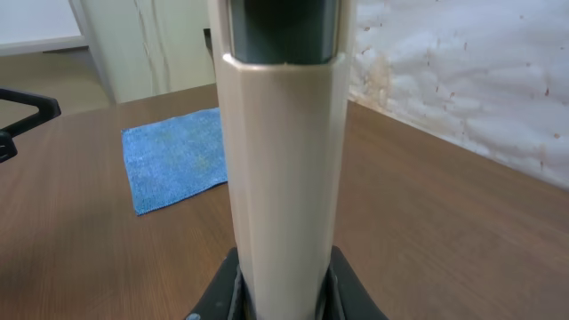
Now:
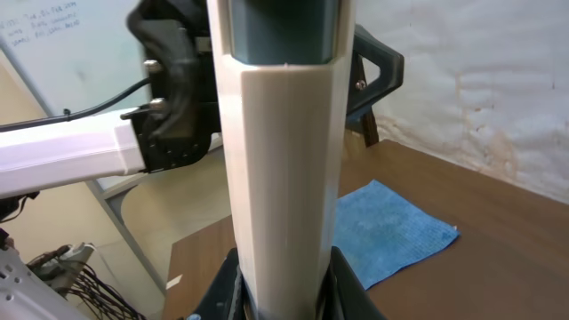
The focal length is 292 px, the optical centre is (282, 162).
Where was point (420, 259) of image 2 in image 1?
hidden
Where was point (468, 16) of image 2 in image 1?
out of view
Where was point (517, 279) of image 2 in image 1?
[367, 184]
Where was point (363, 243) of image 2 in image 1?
[221, 148]
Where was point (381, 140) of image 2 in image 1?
hidden
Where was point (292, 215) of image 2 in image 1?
moved
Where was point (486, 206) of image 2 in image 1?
[355, 128]
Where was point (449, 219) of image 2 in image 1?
hidden
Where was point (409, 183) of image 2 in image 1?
hidden
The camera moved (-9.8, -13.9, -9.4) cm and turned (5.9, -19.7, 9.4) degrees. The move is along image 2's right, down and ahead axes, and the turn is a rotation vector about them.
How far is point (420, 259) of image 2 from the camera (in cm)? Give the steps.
Same point in image 1: hidden, so can't triangulate
Depth ≈ 53.3 cm
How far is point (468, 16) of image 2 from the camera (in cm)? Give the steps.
Same point in image 1: out of view, so can't triangulate
Depth ≈ 55.5 cm
